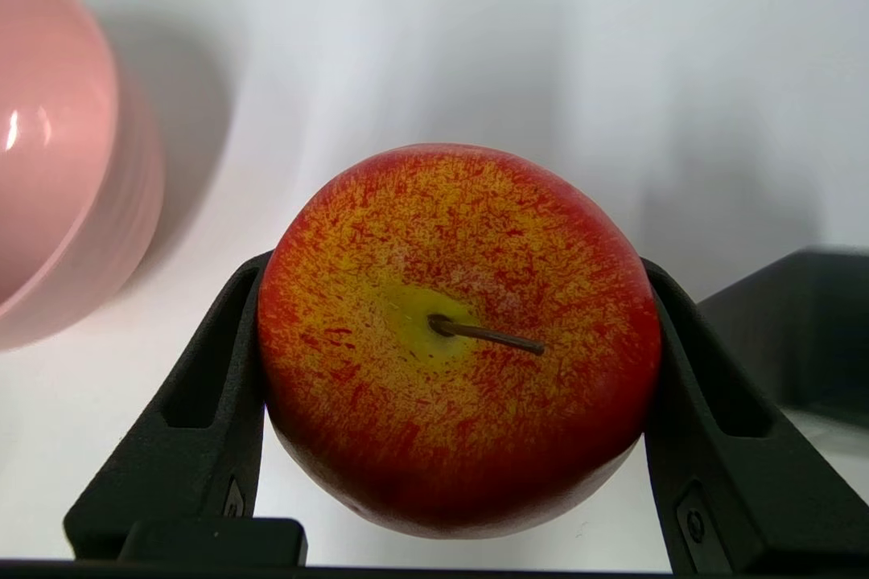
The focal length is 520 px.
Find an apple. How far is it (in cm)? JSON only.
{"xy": [397, 380], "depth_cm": 8.7}
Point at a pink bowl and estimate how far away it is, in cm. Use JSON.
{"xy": [21, 155], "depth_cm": 26.3}
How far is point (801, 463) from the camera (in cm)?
7.3
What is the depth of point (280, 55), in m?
0.295
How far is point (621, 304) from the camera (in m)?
0.092
